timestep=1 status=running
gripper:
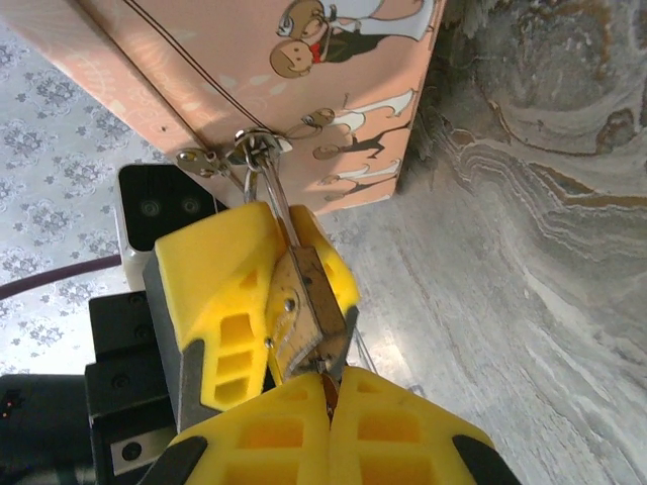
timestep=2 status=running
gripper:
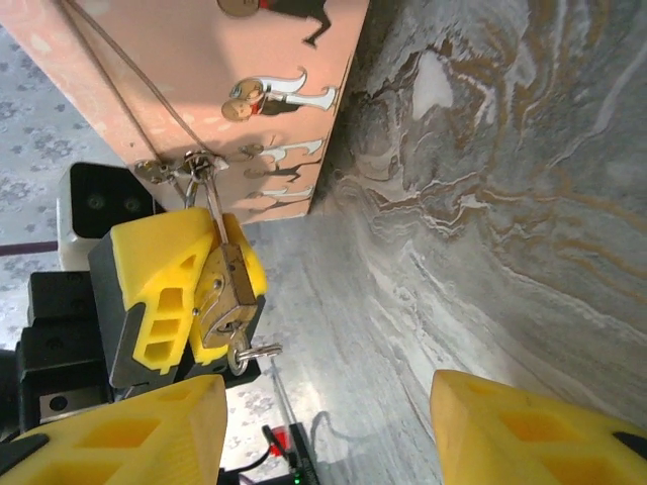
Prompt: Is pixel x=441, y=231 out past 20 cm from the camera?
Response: No

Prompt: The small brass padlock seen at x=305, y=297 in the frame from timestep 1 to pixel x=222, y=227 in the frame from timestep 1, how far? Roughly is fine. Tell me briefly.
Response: The distance is about 3 cm.

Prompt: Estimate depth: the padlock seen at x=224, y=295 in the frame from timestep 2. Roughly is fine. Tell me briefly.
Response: Estimated at 13 cm.

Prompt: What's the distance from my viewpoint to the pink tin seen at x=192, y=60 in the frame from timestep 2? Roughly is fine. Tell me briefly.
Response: The pink tin seen at x=192, y=60 in the frame from timestep 2 sits about 11 cm away.

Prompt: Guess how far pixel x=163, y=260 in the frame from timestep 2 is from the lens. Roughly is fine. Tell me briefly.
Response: I'd estimate 13 cm.

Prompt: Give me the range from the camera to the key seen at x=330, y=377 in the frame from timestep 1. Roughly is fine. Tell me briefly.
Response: 9 cm or so.

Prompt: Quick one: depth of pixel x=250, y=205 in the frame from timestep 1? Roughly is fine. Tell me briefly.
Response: 11 cm.

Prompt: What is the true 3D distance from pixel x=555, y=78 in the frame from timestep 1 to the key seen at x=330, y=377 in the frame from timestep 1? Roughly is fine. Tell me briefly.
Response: The distance is about 8 cm.

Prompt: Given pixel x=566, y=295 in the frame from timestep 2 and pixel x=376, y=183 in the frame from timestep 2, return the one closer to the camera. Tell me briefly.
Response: That would be pixel x=566, y=295 in the frame from timestep 2.

